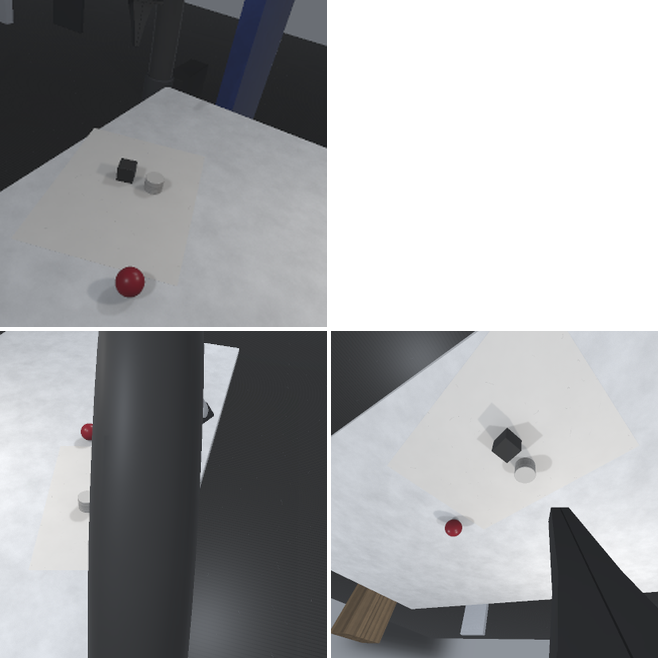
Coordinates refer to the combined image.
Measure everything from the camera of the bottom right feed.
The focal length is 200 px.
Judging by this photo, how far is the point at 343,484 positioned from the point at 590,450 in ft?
1.743

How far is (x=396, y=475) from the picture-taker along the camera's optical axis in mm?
433

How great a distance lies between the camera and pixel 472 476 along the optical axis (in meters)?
0.410

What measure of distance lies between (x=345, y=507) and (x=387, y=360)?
2.360 feet

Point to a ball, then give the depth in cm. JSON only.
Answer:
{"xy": [452, 527], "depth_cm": 48.7}

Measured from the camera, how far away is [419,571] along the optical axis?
0.773 m

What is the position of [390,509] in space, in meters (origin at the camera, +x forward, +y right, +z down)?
(0.522, -0.266, 0.038)

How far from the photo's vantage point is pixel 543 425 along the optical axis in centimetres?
31.8

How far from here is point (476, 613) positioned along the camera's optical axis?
168.2 cm

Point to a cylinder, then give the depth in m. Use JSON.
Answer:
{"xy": [524, 470], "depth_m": 0.350}

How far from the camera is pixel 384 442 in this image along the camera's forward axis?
377 millimetres

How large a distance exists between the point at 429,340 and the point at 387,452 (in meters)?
0.693

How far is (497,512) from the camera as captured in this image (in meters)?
0.481

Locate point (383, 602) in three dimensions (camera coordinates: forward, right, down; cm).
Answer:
(214.7, -114.6, 111.6)

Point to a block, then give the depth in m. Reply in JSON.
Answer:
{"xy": [507, 445], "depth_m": 0.314}

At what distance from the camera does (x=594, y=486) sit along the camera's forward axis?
0.393 m
